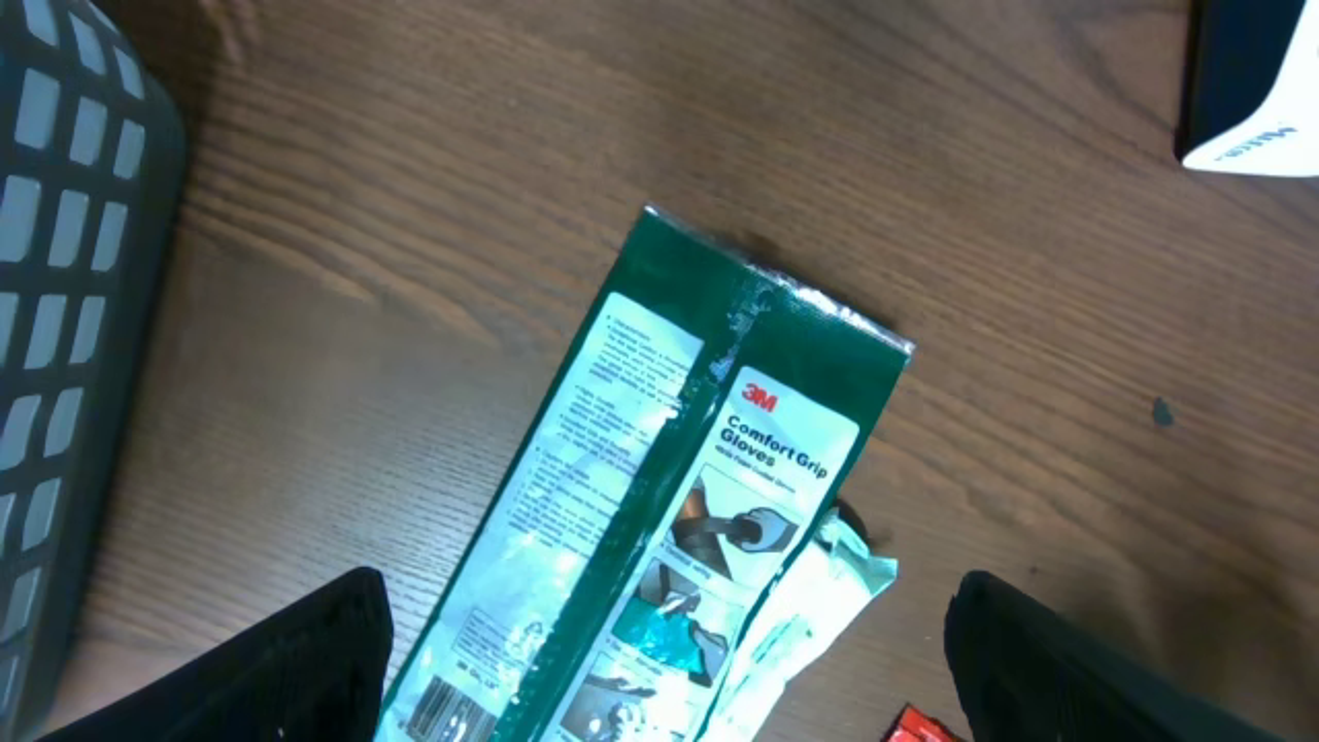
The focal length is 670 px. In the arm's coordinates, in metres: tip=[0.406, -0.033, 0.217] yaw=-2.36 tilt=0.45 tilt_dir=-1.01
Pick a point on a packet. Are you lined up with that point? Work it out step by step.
Packet: pixel (726, 380)
Spot straight below the gripper: (614, 437)
Offset right in the picture ≈ 0.049 m
Offset up in the picture ≈ 0.027 m
Picture right, in the arm's axes = (cos(yaw), sin(yaw)) = (cos(-2.36), sin(-2.36)) = (-0.710, -0.704)
Picture up, in the arm's axes = (-sin(yaw), cos(yaw)) = (0.704, -0.710)
Move = offset right × picture right + offset up × picture up = 0.049 × (-0.710, -0.704) + 0.027 × (0.704, -0.710) = (-0.016, -0.054) m
Target = tip + move = (0.406, -0.033) + (-0.016, -0.054) = (0.390, -0.087) m
Length of the move = √((-0.016)² + (-0.054)²) = 0.056 m
Lined up (within 0.02 m)? 0.056 ≥ 0.02, so no
